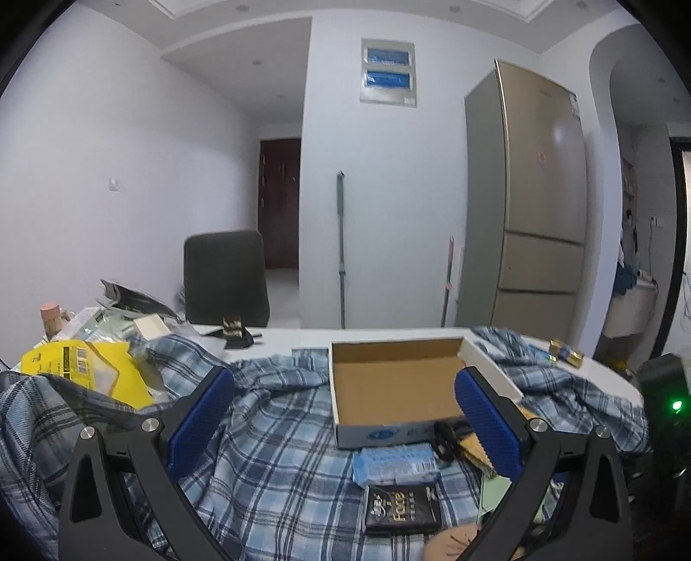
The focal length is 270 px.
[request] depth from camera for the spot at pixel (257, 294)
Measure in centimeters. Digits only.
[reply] 115
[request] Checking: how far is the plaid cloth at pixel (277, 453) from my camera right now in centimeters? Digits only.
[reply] 24
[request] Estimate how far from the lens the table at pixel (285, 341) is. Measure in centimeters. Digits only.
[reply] 51
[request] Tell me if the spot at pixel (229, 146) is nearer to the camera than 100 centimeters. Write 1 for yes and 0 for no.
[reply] 0
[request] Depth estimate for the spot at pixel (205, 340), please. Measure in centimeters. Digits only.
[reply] 39
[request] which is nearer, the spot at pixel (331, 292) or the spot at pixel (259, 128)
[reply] spot at pixel (331, 292)
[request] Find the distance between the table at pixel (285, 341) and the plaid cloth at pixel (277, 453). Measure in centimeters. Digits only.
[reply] 28
